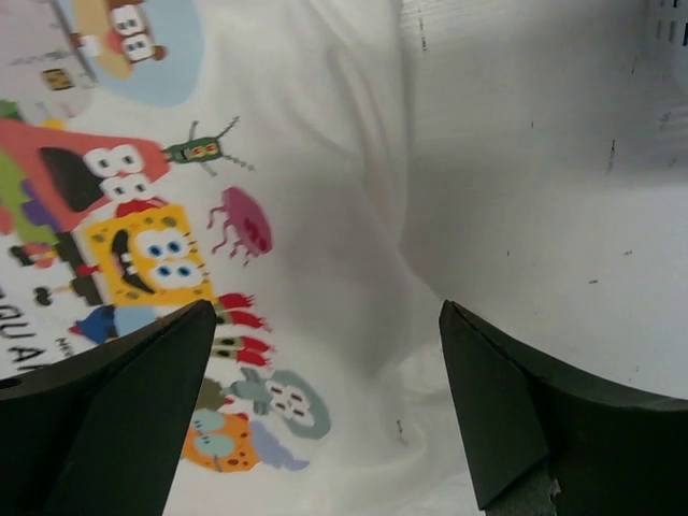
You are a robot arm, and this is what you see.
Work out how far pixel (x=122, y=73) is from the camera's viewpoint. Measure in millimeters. I'd say 184 mm.
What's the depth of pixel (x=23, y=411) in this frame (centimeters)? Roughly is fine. Roughly 6 cm.
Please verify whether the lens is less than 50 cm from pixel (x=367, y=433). Yes.
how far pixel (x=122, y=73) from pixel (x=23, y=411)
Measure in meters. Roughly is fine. They're about 0.17 m apart.
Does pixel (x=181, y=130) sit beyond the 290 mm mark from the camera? No.
